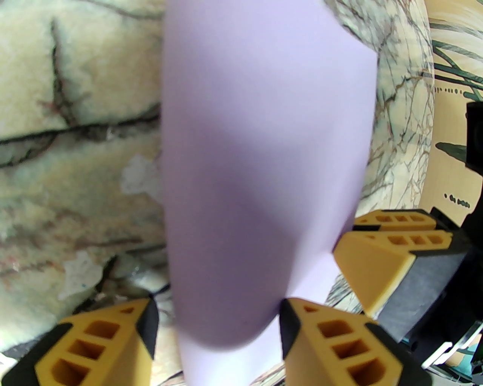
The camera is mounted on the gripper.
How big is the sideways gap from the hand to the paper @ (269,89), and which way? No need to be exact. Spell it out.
right: seventeen millimetres
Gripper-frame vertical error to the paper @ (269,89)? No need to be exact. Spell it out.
up: seventy-seven millimetres
